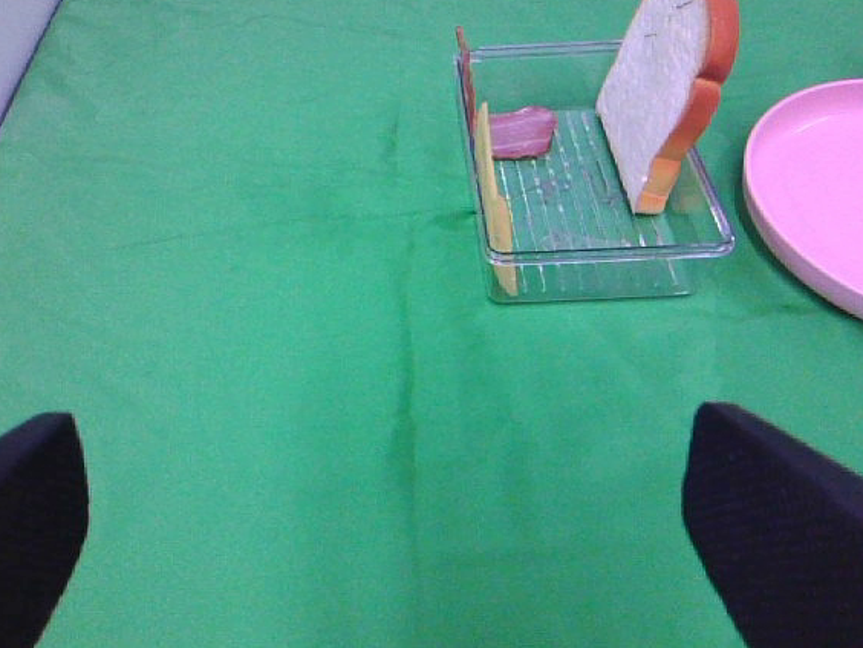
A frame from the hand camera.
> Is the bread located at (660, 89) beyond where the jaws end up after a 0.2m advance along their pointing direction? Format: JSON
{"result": true}
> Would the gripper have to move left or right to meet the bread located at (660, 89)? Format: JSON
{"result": "right"}
